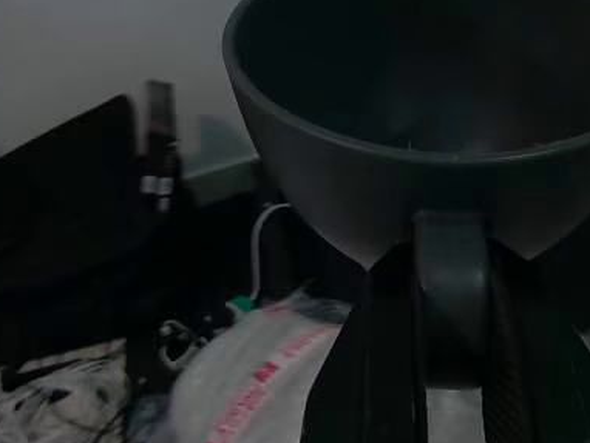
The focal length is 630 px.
| nearer the camera, the surface at column 528, row 243 or the surface at column 99, row 307 | The surface at column 528, row 243. |
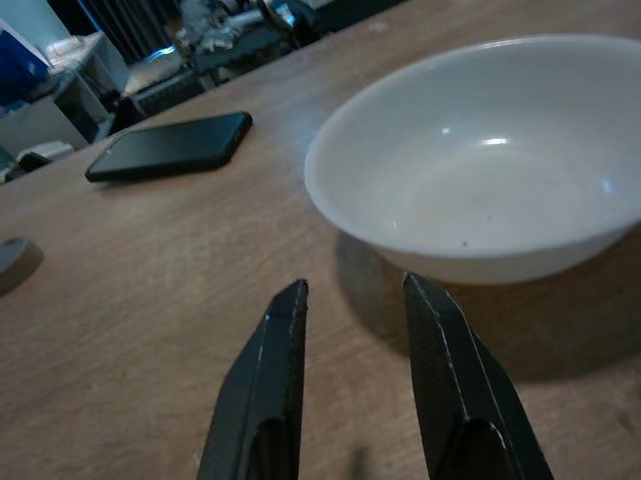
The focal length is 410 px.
| nearer the camera, the surface at column 531, row 325 or the surface at column 219, row 355 | The surface at column 531, row 325. |
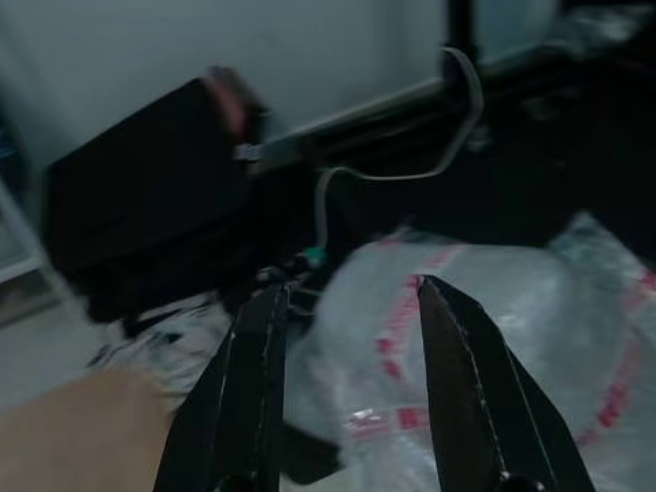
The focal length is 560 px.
| nearer the camera, the surface at column 622, row 247 or the surface at column 616, row 488 | The surface at column 616, row 488. |
